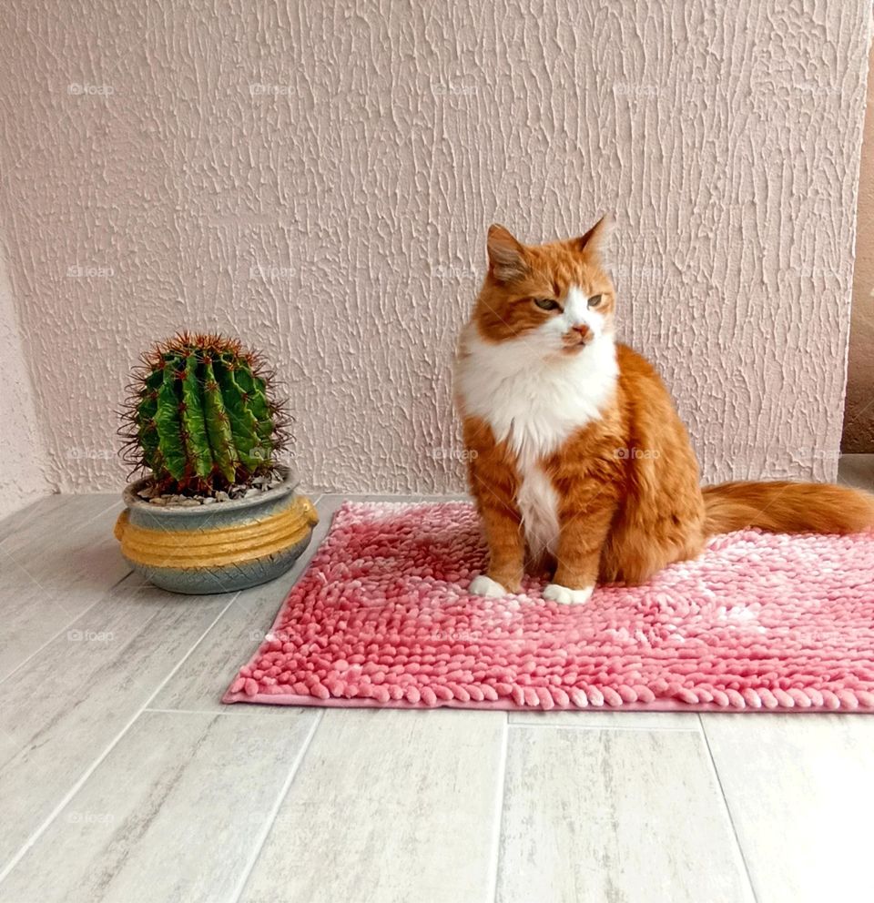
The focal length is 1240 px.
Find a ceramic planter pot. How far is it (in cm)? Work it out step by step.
Position in the image: (215, 539)
Edge pixels: (122, 546), (311, 532)
Apparent size = √((311 − 122)² + (546 − 532)²) = 190 px
Actual size ≈ 19.1 cm
Distance from the camera = focal length × actual size ÷ apparent size = 1240 × 19.1 ÷ 190 = 124.7 cm
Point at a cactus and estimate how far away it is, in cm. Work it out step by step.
Position in the image: (201, 416)
Edge pixels: (132, 383), (278, 451)
Apparent size = √((278 − 132)² + (451 − 383)²) = 161 px
Actual size ≈ 15.9 cm
Distance from the camera = focal length × actual size ÷ apparent size = 1240 × 15.9 ÷ 161 = 122.5 cm
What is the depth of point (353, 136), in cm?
147.6
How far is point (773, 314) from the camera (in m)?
1.486
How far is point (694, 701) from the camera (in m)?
1.046
